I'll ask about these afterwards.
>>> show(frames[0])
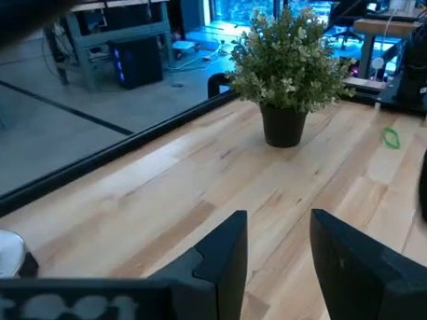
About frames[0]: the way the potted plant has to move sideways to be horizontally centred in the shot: left.
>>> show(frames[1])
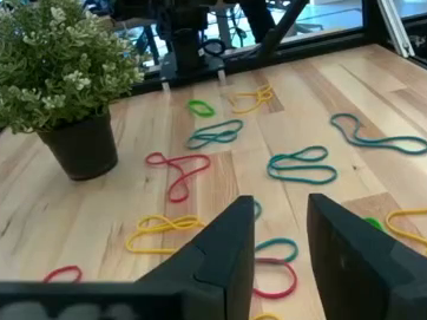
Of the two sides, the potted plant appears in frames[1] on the left.
